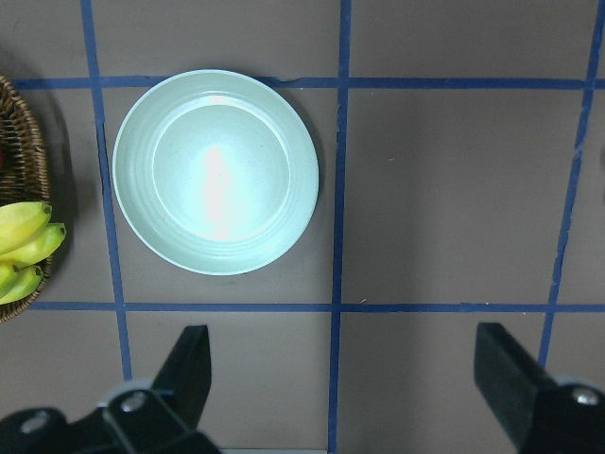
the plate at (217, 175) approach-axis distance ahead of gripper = 29.4 cm
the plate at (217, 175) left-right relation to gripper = left
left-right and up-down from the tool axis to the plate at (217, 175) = 11.1 cm left, 2.9 cm up
